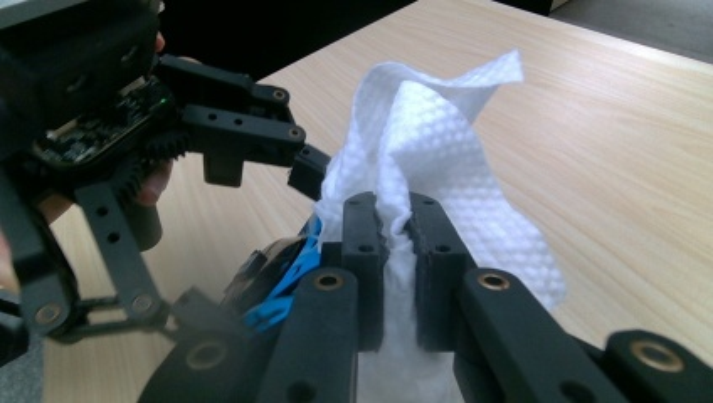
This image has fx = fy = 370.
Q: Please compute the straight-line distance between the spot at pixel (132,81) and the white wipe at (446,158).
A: 12 cm
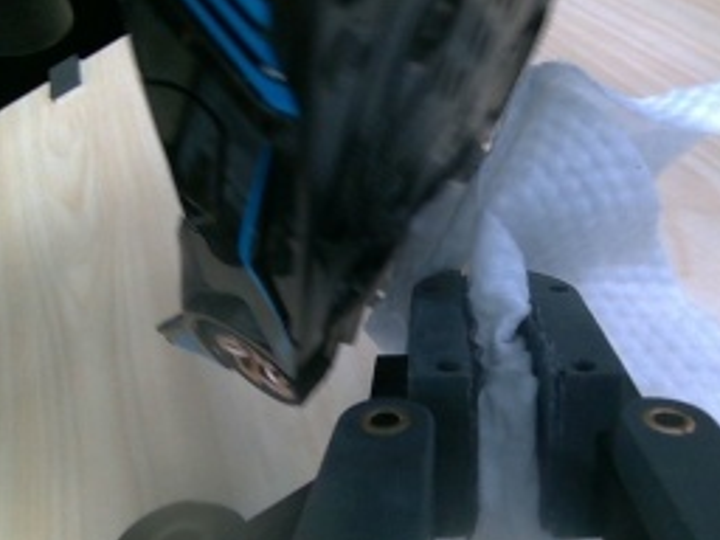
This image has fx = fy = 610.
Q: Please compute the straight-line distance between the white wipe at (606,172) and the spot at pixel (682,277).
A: 7 cm
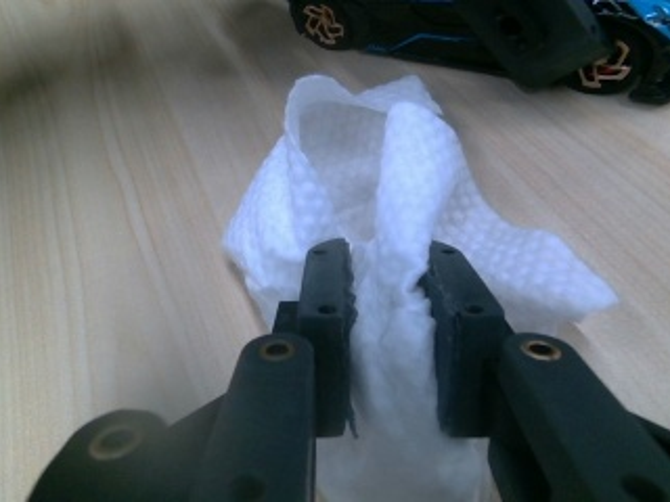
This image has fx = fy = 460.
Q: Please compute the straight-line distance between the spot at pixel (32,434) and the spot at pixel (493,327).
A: 12 cm
